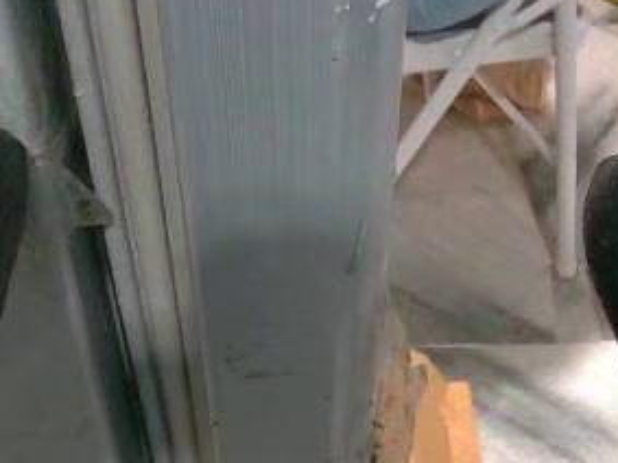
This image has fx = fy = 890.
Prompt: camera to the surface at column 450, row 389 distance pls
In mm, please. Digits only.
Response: 1001

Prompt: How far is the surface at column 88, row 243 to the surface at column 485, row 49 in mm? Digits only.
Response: 795

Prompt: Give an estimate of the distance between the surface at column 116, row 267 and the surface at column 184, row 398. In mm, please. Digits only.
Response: 36

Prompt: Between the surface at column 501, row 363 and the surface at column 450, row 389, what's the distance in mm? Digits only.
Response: 79

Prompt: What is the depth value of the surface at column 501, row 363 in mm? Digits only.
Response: 1042

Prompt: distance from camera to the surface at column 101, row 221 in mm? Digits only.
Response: 110

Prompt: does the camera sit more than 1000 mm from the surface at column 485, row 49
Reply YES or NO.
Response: NO

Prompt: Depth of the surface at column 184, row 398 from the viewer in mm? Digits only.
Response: 145

